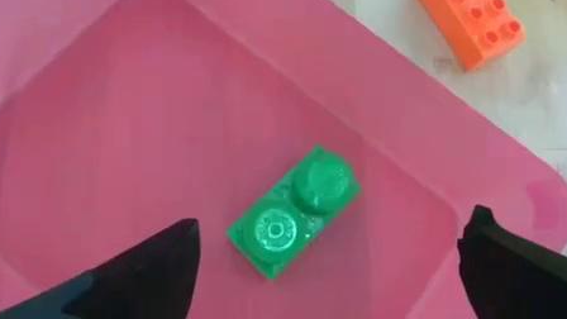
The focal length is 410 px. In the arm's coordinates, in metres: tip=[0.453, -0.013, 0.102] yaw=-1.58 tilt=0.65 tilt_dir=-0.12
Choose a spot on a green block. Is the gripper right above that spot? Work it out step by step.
Green block: pixel (292, 215)
Going straight down, the gripper lands at: (297, 252)
Error right in the picture ~ -0.002 m
Error up in the picture ~ 0.016 m
Picture right, in the arm's axes = (cos(yaw), sin(yaw)) = (cos(-1.58), sin(-1.58)) = (-0.009, -1.000)
Picture up, in the arm's axes = (-sin(yaw), cos(yaw)) = (1.000, -0.009)
Move = error right * picture right + error up * picture up = -0.002 * (-0.009, -1.000) + 0.016 * (1.000, -0.009) = (0.016, 0.002) m
New position = tip + move = (0.453, -0.013) + (0.016, 0.002) = (0.469, -0.011) m
Length of the move = sqrt(0.016**2 + 0.002**2) = 0.016 m
Lined up (within 0.02 m)? 0.016 < 0.02, so yes
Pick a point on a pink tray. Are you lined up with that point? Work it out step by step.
Pink tray: pixel (32, 48)
Going straight down, the gripper lands at: (297, 252)
Error right in the picture ~ -0.134 m
Error up in the picture ~ 0.102 m
Picture right, in the arm's axes = (cos(yaw), sin(yaw)) = (cos(-1.58), sin(-1.58)) = (-0.009, -1.000)
Picture up, in the arm's axes = (-sin(yaw), cos(yaw)) = (1.000, -0.009)
Move = error right * picture right + error up * picture up = -0.134 * (-0.009, -1.000) + 0.102 * (1.000, -0.009) = (0.103, 0.133) m
New position = tip + move = (0.453, -0.013) + (0.103, 0.133) = (0.556, 0.120) m
Length of the move = sqrt(0.103**2 + 0.133**2) = 0.168 m
Lined up (within 0.02 m)? 0.168 >= 0.02, so no
